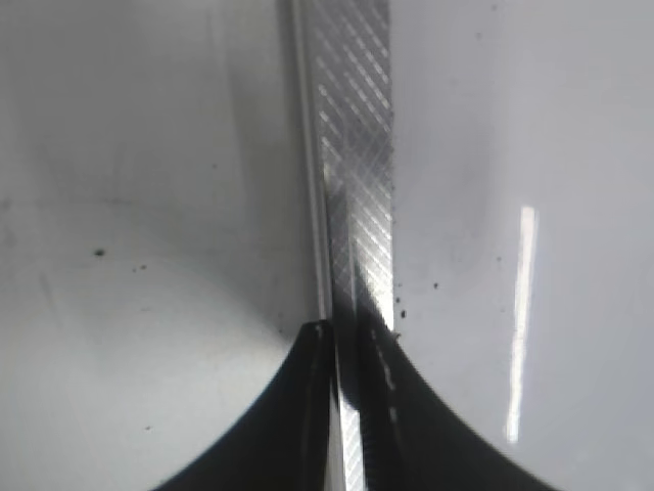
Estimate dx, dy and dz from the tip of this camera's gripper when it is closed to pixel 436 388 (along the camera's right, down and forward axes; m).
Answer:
(0.026, 0.009, 0.015)

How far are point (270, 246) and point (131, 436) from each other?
59 millimetres

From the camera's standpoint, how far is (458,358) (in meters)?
0.13

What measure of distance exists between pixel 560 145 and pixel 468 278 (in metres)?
0.04

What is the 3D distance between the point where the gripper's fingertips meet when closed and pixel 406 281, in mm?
26

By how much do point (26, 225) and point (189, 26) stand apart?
0.05 meters

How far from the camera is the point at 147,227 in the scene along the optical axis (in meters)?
0.10

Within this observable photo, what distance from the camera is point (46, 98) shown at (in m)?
0.09

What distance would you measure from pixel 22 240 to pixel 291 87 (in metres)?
0.06

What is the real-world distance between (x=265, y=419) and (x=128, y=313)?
0.160 ft

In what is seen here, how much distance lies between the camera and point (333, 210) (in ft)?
0.35

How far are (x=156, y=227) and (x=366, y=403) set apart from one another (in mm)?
55

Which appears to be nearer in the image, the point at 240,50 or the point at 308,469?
the point at 308,469

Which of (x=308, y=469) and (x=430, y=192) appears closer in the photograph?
(x=308, y=469)

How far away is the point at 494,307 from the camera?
0.13m

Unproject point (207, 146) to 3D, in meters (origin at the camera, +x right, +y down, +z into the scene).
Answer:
(-0.024, -0.017, 0.101)

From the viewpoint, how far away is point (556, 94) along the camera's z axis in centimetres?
10.9

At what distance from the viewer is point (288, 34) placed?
0.10m

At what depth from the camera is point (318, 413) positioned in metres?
0.08

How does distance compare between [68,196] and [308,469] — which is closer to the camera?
[308,469]

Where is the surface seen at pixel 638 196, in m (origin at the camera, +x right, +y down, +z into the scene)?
(0.075, -0.008, 0.122)

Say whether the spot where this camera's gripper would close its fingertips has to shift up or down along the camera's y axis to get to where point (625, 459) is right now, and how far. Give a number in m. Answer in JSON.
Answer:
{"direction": "down", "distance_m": 0.039}

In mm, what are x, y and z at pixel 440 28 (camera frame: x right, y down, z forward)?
(22, -40, 100)

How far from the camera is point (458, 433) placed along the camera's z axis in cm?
7.4

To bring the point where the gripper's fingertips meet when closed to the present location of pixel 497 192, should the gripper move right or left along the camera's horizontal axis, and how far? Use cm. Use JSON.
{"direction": "right", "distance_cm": 3.6}
